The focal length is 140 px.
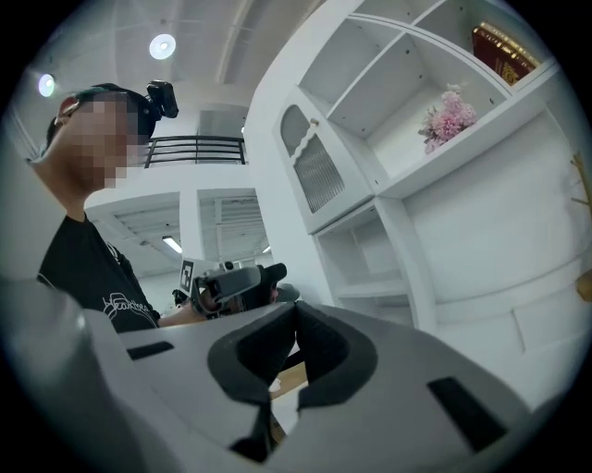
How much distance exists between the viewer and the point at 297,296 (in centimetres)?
85.0

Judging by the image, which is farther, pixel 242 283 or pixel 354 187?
pixel 354 187

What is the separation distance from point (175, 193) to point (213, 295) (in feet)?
6.241

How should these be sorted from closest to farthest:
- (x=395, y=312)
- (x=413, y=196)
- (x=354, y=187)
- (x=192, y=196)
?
1. (x=354, y=187)
2. (x=413, y=196)
3. (x=395, y=312)
4. (x=192, y=196)

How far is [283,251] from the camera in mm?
1381

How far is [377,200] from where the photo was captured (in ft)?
1.037

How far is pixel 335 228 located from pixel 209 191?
1782 mm

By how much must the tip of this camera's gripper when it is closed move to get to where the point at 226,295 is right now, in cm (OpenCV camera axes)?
(-8.8, 3.3, 6.7)

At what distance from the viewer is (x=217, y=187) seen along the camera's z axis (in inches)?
64.49

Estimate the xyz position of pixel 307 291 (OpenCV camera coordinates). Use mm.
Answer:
(103, 479, 1088)

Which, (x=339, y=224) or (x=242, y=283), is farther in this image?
(x=339, y=224)

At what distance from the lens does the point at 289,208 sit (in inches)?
46.41

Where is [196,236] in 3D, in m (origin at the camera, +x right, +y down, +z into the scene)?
(-1.060, 0.043, 1.326)

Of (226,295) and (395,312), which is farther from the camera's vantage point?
(395,312)

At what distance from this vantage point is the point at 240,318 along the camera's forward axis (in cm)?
7.7

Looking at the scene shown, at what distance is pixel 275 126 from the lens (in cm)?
65.7

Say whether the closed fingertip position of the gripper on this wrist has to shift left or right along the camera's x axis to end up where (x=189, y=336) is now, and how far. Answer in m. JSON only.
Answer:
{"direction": "left", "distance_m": 0.046}

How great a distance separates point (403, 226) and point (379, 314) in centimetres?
45.9

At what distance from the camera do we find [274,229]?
151.5cm

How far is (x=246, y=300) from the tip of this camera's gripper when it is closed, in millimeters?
122

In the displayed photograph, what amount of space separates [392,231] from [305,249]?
2.561ft

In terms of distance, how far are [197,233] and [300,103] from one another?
1499 millimetres

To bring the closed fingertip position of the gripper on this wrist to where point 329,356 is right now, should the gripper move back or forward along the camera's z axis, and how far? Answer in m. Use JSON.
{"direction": "back", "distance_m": 0.043}

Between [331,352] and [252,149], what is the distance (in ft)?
7.615

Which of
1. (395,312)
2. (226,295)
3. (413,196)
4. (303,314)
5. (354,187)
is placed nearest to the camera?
(303,314)

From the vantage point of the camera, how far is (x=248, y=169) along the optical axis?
6.395 feet

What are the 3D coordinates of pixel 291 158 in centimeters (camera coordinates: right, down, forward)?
(-1.3, -32.8, 57.0)
